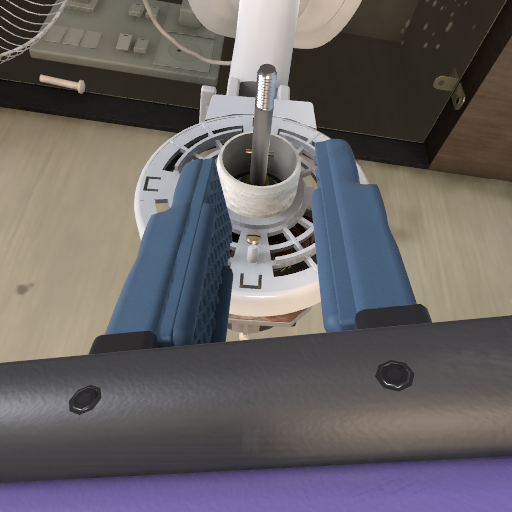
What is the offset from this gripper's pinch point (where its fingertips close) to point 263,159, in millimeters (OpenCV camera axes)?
(-1, -23, 66)

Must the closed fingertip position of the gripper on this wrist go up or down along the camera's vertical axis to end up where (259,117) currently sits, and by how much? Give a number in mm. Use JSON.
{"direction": "up", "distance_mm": 37}

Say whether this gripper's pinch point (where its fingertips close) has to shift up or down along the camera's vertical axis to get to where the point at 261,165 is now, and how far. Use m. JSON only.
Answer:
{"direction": "up", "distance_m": 0.021}

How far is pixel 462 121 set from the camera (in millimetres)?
609

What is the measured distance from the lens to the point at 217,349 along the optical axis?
2.73 inches

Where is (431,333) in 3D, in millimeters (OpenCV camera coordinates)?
(24, 11, 64)

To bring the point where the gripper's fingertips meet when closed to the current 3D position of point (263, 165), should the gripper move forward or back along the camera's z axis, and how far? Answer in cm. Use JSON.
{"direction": "forward", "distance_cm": 6.9}

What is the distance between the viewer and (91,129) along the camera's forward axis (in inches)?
24.76

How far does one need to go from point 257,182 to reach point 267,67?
0.061m

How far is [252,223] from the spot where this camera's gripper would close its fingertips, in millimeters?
75

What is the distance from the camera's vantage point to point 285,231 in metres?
0.228

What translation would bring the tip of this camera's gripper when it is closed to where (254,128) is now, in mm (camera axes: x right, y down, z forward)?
(-5, -34, 53)

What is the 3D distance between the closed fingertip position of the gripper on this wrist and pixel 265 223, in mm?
75

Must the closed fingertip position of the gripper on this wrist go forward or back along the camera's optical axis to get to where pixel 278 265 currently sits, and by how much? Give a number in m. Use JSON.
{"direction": "forward", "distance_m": 0.066}

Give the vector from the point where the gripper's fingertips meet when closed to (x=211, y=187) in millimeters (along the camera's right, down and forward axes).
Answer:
(-18, 2, -16)

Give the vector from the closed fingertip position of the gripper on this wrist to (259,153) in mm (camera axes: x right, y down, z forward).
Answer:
(-3, -25, 62)

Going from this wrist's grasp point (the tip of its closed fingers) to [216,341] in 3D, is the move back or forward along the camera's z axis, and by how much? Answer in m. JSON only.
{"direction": "back", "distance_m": 0.037}

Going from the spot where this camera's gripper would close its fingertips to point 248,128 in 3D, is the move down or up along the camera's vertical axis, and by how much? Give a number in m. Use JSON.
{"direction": "up", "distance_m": 0.052}
